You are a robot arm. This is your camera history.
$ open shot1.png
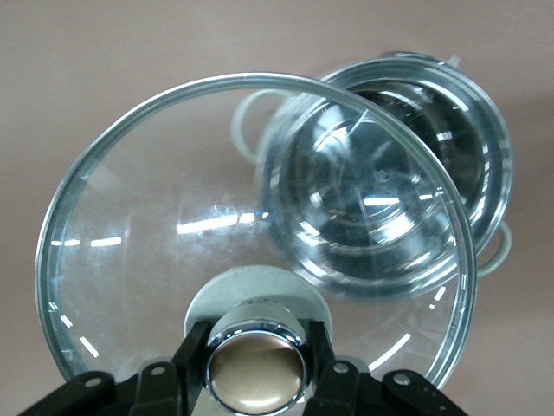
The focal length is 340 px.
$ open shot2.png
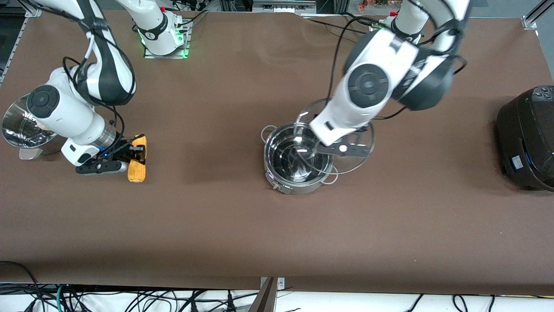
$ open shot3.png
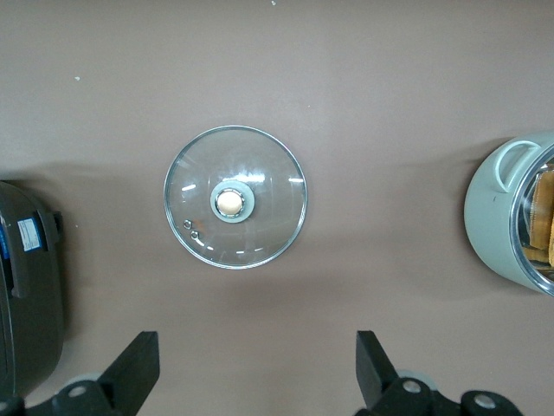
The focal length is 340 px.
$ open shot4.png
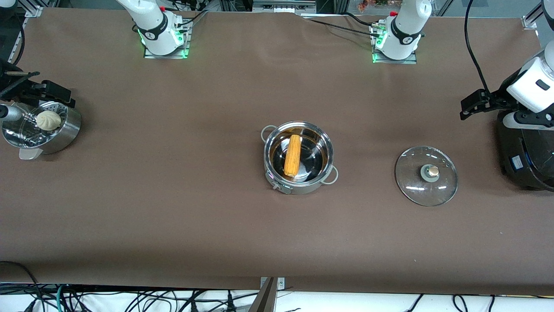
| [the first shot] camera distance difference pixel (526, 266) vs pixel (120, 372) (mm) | 257 |
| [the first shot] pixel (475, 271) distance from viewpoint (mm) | 191 |
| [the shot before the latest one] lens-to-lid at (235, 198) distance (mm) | 510 |
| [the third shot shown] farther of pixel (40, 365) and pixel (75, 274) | pixel (75, 274) |
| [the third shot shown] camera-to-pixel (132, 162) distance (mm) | 559 |
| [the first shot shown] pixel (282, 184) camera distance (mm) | 311 |
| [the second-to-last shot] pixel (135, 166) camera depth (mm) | 560 |
